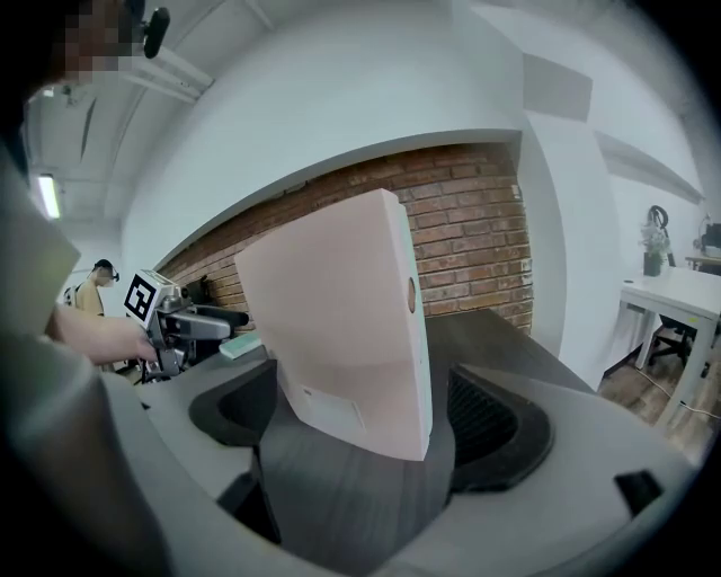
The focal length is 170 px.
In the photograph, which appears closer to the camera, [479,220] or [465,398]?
[465,398]

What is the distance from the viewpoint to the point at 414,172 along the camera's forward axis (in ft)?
1.93

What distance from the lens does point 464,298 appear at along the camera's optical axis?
62.1 centimetres

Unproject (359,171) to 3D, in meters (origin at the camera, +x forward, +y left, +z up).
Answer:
(0.632, 0.010, 0.468)

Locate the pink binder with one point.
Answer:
(337, 328)

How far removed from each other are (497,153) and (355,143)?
58.4 cm

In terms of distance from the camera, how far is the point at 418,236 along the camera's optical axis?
0.63 m

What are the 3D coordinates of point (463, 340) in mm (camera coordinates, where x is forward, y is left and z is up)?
(438, -293, -163)

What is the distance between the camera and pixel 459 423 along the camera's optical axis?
0.06 meters

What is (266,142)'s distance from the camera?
0.56 meters

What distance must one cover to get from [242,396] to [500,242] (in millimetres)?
803

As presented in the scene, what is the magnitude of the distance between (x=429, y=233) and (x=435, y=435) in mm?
616

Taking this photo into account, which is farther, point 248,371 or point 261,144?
point 261,144

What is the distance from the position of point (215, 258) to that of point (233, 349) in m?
0.68

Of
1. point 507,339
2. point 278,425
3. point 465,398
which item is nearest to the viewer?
point 465,398

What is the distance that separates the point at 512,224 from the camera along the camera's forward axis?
53.0cm

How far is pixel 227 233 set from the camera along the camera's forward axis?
0.84 meters

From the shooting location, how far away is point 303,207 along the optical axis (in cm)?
71.3
